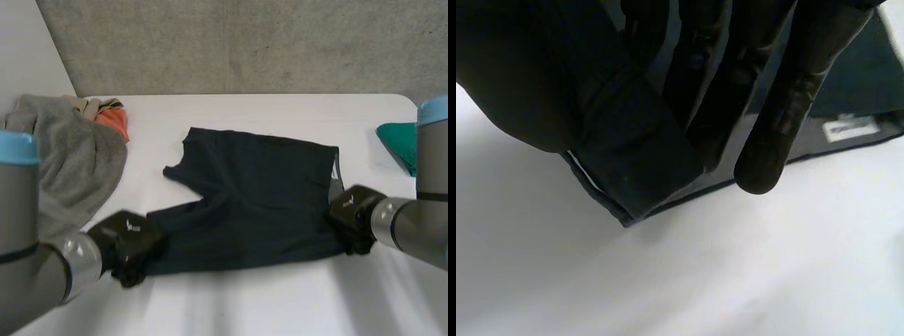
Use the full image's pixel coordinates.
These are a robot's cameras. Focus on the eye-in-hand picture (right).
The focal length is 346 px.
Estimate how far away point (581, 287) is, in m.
0.17
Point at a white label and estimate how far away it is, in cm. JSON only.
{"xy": [849, 129], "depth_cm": 28.9}
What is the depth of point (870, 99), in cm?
30.3
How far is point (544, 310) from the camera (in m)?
0.16
